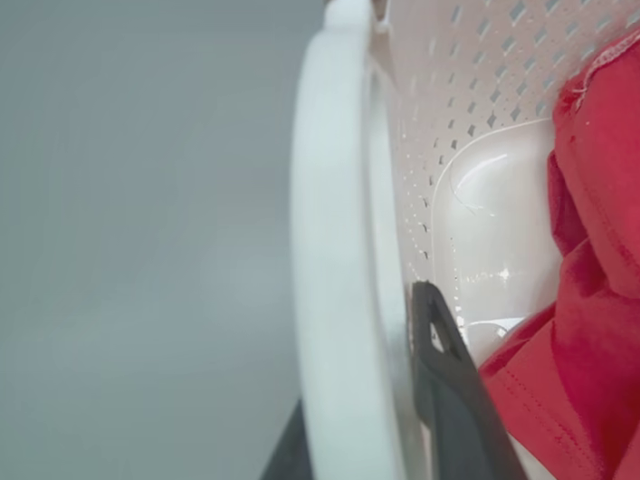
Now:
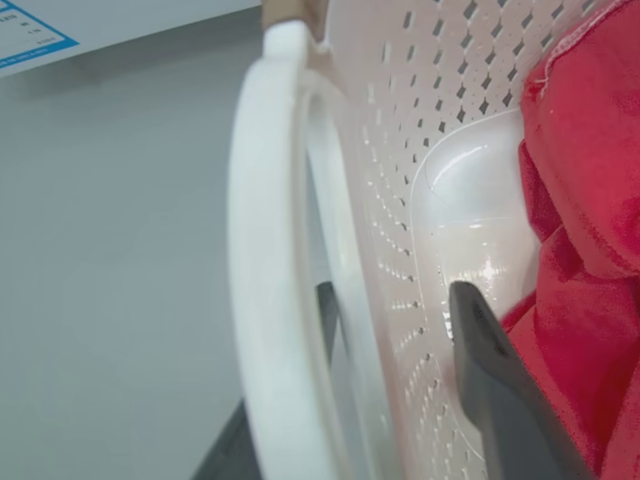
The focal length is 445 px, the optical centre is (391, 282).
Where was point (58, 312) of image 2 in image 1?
[120, 44]
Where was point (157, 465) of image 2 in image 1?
[190, 149]
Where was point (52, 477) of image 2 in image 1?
[111, 158]
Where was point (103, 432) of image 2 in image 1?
[151, 126]
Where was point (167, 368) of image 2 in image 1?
[199, 83]
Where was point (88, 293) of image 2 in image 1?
[142, 31]
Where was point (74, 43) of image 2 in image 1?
out of view
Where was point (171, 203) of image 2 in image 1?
out of view
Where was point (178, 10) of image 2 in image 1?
out of view
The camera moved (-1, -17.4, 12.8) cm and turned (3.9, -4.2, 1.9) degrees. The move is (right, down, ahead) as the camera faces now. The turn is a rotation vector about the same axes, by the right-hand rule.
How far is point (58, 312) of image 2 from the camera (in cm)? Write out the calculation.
In image 1: (120, 44)
Lens distortion: too large to triangulate
Depth by eye: about 24.0 cm
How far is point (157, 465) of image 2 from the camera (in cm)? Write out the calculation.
In image 1: (190, 149)
Lens distortion: small
Corrected for the turn = (190, 149) rotated by (-3.9, 4.2, -1.9) degrees = (228, 191)
Shift in y = 191 - 465 = -274 px
Pixels from centre = 191 - 282 = -91 px
Depth = (focal length * move down - pixels from centre * move ahead) / shift = (445 * (-17.4) - (-91) * 12.8) / (-274) = (-7743 - (-1164.8)) / (-274) = -6578.2 / (-274) = 24.0 cm
